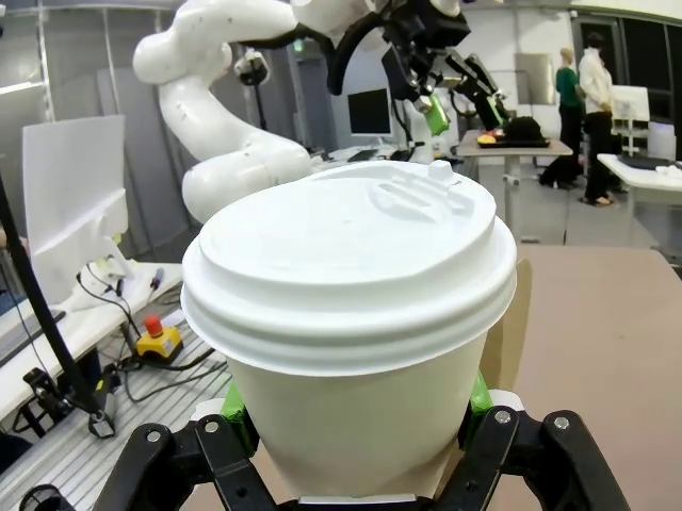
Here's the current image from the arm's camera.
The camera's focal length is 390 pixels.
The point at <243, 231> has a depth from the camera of 90 millimeters.
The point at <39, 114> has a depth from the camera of 2254 millimeters.
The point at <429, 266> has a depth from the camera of 69 millimeters.
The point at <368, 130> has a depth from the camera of 2981 millimeters.
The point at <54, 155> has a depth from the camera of 637 millimeters.
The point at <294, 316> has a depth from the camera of 70 millimeters.
